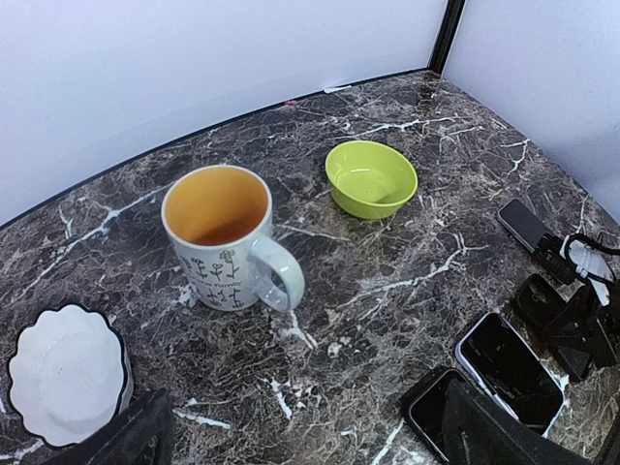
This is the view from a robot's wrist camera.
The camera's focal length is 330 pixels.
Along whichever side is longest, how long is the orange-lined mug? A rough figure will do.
Probably 133mm.
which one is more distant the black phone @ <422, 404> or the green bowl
The green bowl, it's more distant.
